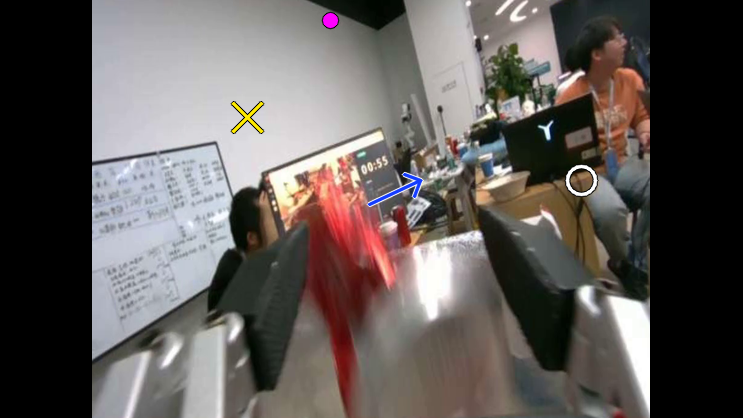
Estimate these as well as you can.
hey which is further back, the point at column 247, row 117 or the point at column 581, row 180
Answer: the point at column 247, row 117
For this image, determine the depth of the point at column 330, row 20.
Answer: 15.1 feet
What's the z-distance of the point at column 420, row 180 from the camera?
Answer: 7.6 feet
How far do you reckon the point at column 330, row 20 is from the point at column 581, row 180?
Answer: 14.1 feet
